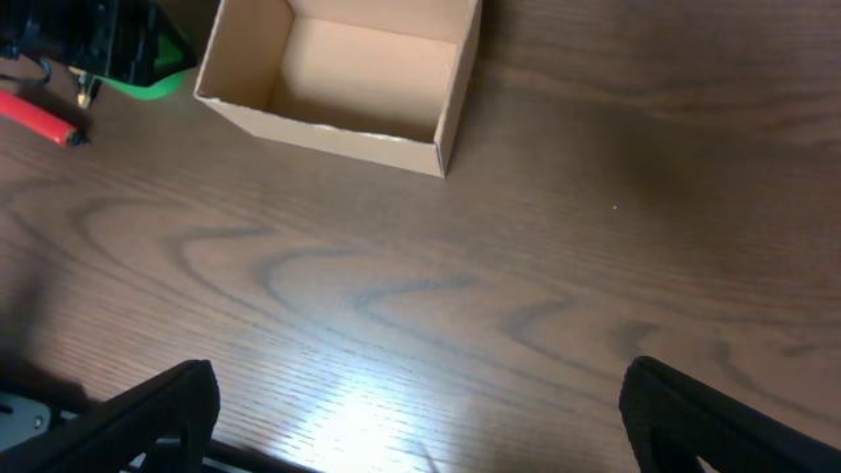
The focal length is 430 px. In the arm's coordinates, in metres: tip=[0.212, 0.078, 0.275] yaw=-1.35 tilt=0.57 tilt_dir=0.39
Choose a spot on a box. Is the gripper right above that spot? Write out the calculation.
Box: pixel (337, 74)
Going straight down, the gripper lands at: (451, 316)
Offset right in the picture ≈ -0.111 m
Offset up in the picture ≈ 0.232 m
Picture right, in the arm's axes = (cos(yaw), sin(yaw)) = (cos(-1.35), sin(-1.35)) = (0.219, -0.976)
Picture up, in the arm's axes = (-sin(yaw), cos(yaw)) = (0.976, 0.219)
Move = offset right * picture right + offset up * picture up = -0.111 * (0.219, -0.976) + 0.232 * (0.976, 0.219) = (0.202, 0.159) m
New position = tip + move = (0.212, 0.078) + (0.202, 0.159) = (0.414, 0.237) m
Length of the move = sqrt(0.202^2 + 0.159^2) = 0.257 m
Lined up (within 0.02 m)? 0.257 >= 0.02, so no
